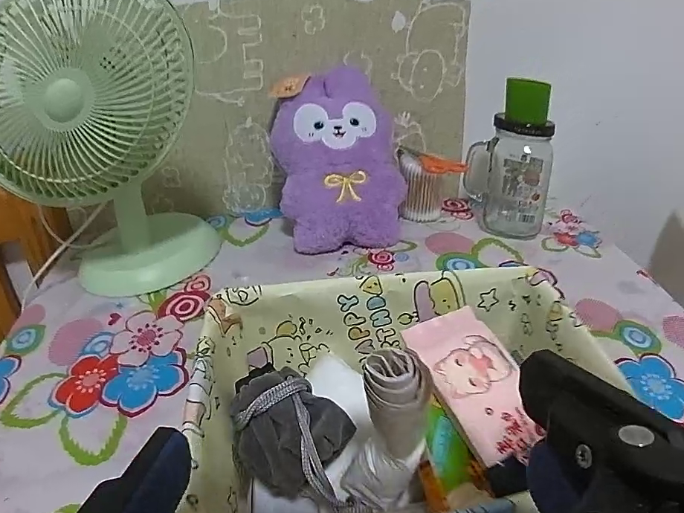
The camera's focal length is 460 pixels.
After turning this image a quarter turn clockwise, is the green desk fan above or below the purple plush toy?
above
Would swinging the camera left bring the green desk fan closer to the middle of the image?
yes
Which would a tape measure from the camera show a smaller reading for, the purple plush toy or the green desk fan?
the green desk fan
